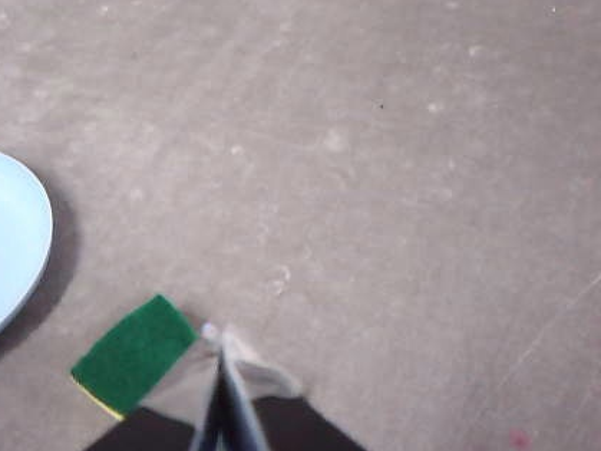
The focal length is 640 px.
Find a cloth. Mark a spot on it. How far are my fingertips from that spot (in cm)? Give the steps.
Where the fingertips would meet: pixel (221, 347), depth ≈ 13.4 cm
Cloth: pixel (131, 356), depth ≈ 34.9 cm
Ahead = object depth - fingertip depth = 34.9 - 13.4 = 21.5 cm
Right of the fingertips ≈ -4.9 cm
Down from the fingertips ≈ 4.7 cm
Straight-line distance = √(ahead² + right² + down²) = √(21.5² + (-4.9)² + 4.7²) = 22.5 cm
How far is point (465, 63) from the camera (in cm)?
55.0
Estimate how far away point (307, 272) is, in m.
0.423
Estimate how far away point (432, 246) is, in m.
0.429
